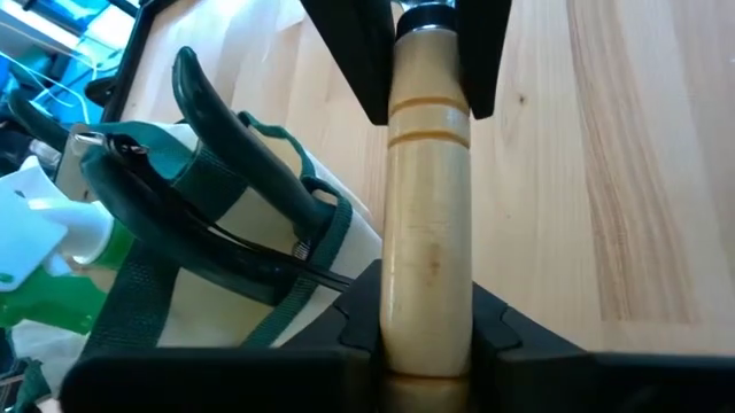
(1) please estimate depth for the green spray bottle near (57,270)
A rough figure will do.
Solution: About 13 centimeters.
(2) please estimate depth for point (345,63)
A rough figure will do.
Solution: About 7 centimeters.
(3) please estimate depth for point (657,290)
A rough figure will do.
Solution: About 16 centimeters.
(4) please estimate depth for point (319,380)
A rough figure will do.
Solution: About 4 centimeters.
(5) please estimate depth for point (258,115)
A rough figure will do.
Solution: About 38 centimeters.
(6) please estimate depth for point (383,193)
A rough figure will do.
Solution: About 26 centimeters.
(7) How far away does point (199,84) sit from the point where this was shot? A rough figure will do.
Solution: About 10 centimeters.
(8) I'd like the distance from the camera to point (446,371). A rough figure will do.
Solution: About 6 centimeters.
